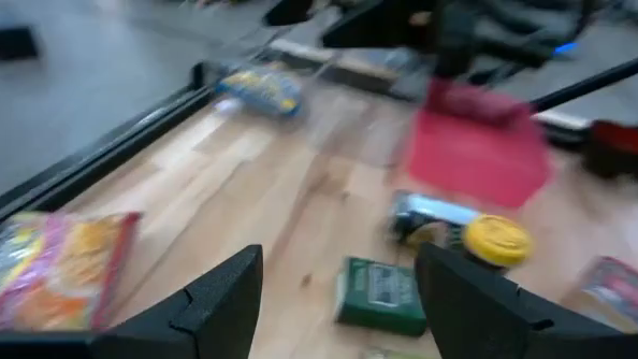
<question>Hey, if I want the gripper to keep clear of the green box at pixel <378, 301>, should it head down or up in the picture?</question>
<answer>up</answer>
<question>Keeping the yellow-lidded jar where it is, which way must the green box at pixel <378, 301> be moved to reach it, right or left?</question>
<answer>right</answer>
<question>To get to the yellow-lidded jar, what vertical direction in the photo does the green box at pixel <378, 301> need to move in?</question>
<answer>up</answer>
